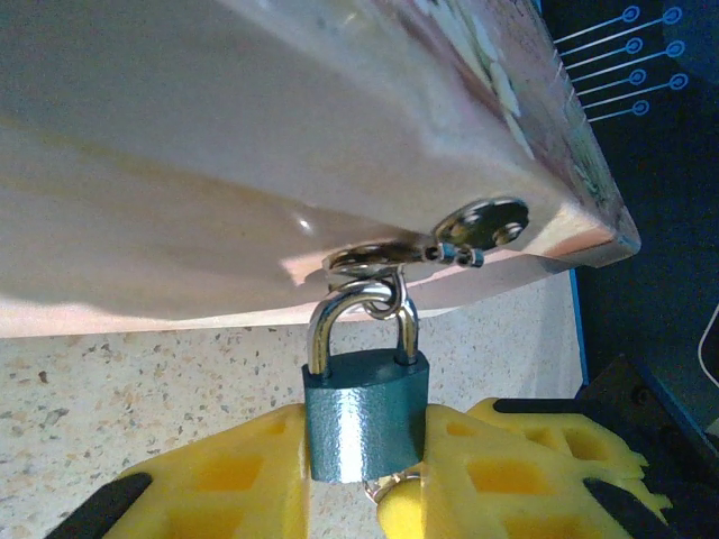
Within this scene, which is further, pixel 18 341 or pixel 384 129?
pixel 18 341

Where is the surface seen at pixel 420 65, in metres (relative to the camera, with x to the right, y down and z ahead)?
(0.006, -0.018, 0.040)

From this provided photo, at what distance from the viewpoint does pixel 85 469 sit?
0.130m

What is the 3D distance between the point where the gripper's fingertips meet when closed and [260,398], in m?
0.099

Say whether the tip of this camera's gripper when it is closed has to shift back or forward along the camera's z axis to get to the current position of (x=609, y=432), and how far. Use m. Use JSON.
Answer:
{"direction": "forward", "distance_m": 0.027}

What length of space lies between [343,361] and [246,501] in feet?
0.113

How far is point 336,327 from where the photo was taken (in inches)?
8.62

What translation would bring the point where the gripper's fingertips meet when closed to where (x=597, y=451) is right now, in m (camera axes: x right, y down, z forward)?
(0.062, 0.015, 0.022)

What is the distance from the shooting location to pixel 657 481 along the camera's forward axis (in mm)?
110

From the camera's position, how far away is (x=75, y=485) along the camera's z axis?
128 mm

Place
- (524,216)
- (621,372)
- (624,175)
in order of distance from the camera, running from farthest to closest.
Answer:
(624,175) → (621,372) → (524,216)

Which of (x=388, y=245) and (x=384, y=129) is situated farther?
(x=388, y=245)

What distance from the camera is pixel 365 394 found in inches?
3.10

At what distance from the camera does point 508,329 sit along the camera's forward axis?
0.389m

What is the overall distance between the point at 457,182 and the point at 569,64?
638mm

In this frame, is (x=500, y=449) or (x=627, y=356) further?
(x=627, y=356)

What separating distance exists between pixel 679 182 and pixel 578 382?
0.272 metres

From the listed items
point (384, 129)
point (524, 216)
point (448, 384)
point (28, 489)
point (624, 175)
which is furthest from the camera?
point (624, 175)

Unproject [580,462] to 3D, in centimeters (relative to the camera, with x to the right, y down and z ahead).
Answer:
(3.4, 3.0, 6.7)

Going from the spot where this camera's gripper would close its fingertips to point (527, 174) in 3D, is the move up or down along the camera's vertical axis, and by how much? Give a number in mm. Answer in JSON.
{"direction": "up", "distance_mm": 47}

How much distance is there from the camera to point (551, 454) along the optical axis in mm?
69

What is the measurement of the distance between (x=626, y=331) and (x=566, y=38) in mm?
397

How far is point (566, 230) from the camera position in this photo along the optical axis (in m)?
0.083

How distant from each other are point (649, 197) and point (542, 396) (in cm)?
29.9

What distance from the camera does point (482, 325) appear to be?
0.347 meters

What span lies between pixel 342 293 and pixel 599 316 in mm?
627

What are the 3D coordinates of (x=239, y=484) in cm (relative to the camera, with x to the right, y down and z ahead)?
(-1.9, 3.4, 6.9)
